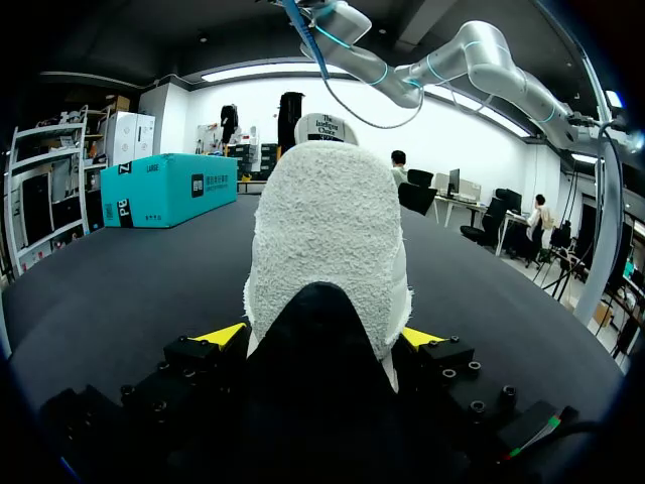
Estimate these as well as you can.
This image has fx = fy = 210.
distance camera to the surface at column 380, row 178: 0.071 meters
the surface at column 160, row 135 behind the surface at column 388, row 297 (depth): 2.146 meters
further back: the surface at column 178, row 131 or the surface at column 491, row 300: the surface at column 178, row 131
depth of the surface at column 445, row 216: 2.901 meters
the surface at column 470, row 286 depth (from camera): 0.221 meters
